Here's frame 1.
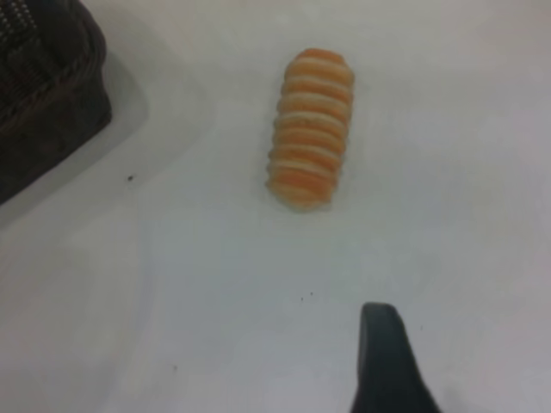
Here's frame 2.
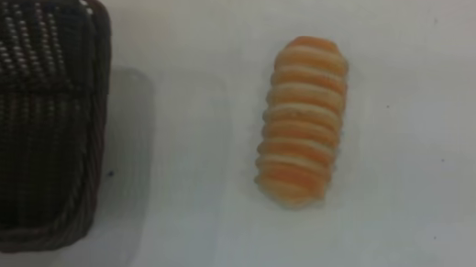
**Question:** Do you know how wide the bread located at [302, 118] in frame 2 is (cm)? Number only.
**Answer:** 6.2

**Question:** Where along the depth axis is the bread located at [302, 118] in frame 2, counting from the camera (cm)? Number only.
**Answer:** 42.7

